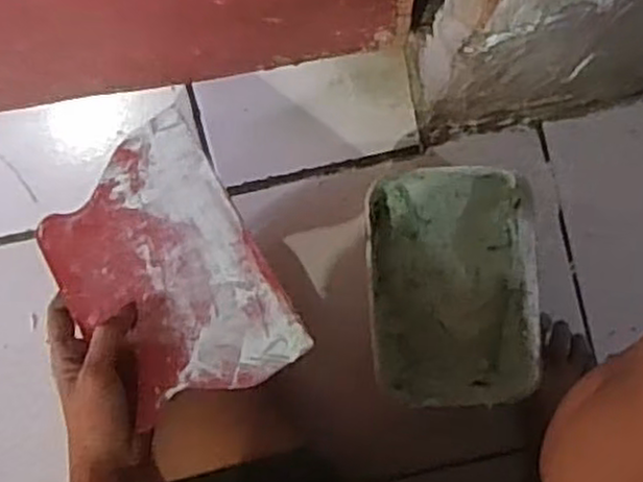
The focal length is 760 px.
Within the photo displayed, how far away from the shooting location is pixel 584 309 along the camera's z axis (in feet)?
2.314

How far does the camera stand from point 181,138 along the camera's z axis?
56.9 centimetres

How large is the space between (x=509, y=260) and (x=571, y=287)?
0.076 m

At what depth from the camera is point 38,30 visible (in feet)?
1.590

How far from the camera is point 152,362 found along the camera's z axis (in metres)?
0.543

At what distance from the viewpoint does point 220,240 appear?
0.541 metres

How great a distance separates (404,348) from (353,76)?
0.251m

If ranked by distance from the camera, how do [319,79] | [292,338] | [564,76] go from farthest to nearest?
1. [319,79]
2. [564,76]
3. [292,338]

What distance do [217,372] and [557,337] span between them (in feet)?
1.111

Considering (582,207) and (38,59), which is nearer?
(38,59)

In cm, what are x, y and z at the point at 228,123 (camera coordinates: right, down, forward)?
(-8.4, -10.6, 69.3)

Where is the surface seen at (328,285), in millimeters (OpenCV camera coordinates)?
(7, 42, 718)

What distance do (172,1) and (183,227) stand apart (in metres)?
0.161

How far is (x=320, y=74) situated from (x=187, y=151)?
0.178m

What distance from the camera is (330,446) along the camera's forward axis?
0.715 metres

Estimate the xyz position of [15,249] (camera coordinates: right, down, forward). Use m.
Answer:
(-0.295, 0.009, 0.741)

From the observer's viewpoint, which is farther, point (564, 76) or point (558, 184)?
point (558, 184)

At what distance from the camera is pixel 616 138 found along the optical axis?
0.722m

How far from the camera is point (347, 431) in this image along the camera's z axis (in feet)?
2.358

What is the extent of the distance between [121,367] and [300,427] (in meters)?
0.222

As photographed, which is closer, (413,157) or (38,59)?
(38,59)

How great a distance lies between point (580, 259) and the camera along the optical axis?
71.2cm

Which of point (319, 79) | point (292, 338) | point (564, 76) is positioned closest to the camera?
point (292, 338)
